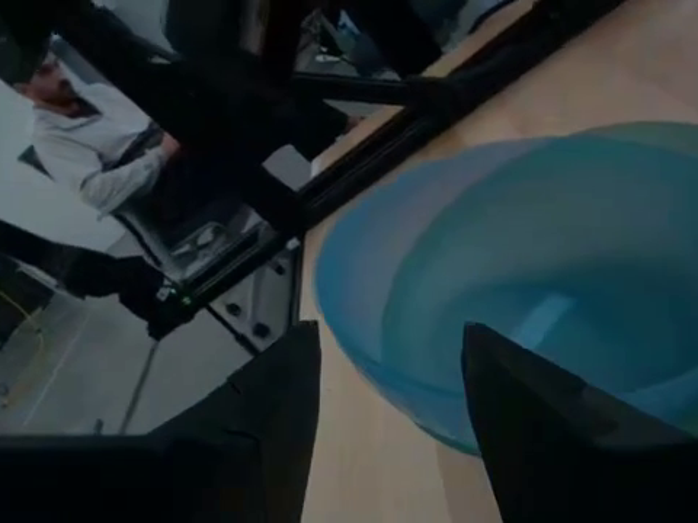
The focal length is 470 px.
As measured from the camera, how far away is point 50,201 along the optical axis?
12.163 ft

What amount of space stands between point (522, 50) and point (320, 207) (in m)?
0.26

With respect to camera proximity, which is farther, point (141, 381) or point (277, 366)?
point (141, 381)

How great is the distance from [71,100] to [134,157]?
1.115ft

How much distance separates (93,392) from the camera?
2.75 m

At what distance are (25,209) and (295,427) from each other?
14.654 feet

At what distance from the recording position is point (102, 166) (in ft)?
5.61

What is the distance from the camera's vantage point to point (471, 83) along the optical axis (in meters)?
0.46

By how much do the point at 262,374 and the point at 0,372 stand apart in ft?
15.44

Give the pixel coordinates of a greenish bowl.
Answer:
(685, 146)

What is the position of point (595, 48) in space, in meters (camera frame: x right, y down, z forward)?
(0.208, -0.180, 0.400)

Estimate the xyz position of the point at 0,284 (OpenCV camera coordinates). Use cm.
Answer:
(-298.9, 19.4, 396.8)

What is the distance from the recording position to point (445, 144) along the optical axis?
1.544ft

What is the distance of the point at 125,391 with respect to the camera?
7.972 ft

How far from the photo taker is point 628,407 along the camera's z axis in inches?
2.57

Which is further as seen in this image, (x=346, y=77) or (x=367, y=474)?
(x=346, y=77)

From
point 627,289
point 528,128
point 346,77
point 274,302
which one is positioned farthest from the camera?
point 274,302

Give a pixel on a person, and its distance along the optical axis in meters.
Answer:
[89,131], 1.710 meters

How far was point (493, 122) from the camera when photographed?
1.428 ft

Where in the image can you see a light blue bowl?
(454, 304)
